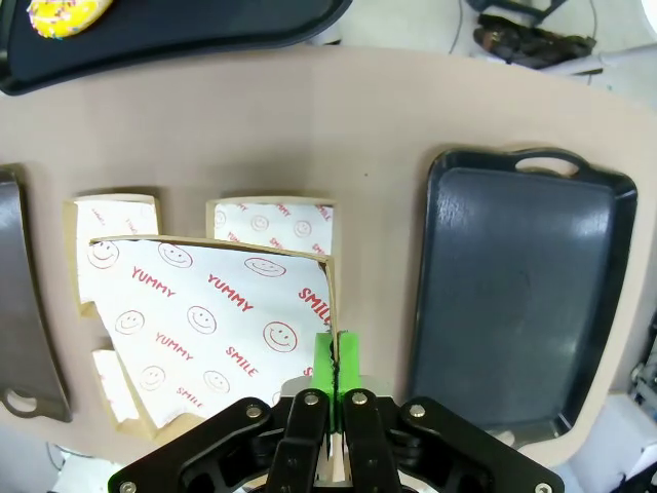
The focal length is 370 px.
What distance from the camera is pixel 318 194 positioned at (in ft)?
1.224

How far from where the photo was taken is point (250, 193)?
0.372m

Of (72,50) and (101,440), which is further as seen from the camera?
(101,440)

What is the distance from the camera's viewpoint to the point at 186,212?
0.376 meters

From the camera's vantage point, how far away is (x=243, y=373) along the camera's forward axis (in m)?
0.171

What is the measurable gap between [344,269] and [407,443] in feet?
0.987

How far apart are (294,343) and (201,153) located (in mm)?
271

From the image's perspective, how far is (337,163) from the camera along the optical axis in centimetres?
36.5

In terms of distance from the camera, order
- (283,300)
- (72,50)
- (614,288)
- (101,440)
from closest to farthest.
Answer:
(283,300)
(72,50)
(614,288)
(101,440)

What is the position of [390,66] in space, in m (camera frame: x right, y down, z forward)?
(0.062, -0.188, 0.338)

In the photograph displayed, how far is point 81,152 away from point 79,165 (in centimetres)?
1.6

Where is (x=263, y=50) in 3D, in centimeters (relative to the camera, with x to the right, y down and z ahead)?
(-6.6, -20.4, 33.4)

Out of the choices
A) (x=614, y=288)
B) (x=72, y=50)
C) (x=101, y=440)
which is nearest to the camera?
(x=72, y=50)

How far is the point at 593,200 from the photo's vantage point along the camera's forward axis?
1.214 ft

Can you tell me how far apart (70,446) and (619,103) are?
39.31 inches

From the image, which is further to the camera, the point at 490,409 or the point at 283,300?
the point at 490,409

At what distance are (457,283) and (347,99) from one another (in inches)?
9.00

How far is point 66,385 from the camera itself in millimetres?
445

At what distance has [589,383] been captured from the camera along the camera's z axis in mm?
418

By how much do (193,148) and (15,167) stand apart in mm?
273

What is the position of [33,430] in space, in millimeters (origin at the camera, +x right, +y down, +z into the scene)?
(-558, 334, 482)

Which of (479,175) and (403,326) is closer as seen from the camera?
(479,175)

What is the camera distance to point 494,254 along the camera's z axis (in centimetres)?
38.6
